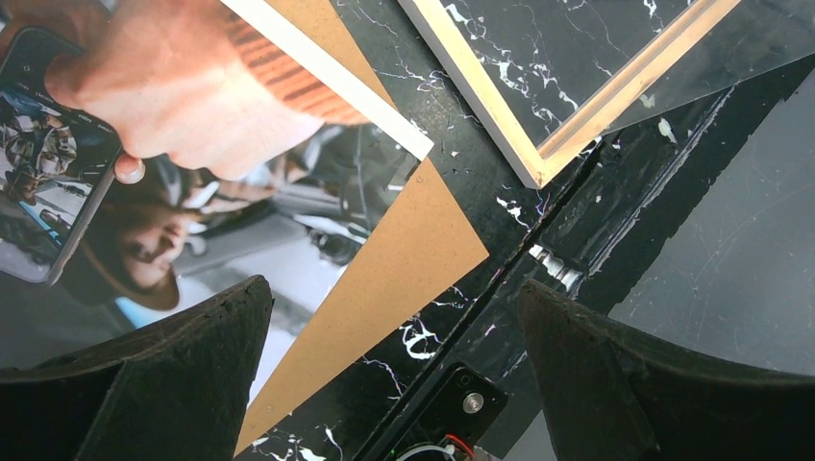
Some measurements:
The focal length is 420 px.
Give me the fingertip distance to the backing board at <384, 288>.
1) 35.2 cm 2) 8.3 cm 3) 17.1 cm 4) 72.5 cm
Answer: 3
